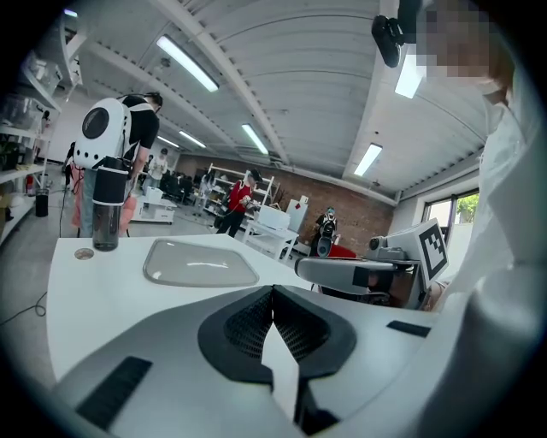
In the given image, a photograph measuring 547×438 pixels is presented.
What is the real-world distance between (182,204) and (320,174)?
5.064m

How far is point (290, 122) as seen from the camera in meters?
2.396

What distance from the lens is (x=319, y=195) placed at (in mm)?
4024

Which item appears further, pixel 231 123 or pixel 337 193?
pixel 337 193

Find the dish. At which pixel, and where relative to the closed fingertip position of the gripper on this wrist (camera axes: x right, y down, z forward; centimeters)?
(199, 263), offset (-25.9, 9.8, 28.9)

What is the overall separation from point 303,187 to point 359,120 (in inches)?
106.21

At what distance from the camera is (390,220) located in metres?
3.231

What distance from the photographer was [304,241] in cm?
407.7

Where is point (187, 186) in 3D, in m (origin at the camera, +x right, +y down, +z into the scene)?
(-3.275, -1.273, 4.407)

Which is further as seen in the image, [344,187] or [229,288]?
[344,187]

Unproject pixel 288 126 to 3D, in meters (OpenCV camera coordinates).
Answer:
(0.357, -2.111, 2.537)

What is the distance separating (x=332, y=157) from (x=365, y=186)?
1464 mm

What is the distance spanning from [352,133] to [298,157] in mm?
2014

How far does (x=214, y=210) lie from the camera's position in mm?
4689

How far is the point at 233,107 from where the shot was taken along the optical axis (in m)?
2.366

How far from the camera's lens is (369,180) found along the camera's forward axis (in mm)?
3240

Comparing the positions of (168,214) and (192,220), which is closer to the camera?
(168,214)

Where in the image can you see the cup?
(106, 210)

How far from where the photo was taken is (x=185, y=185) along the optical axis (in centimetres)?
433.7
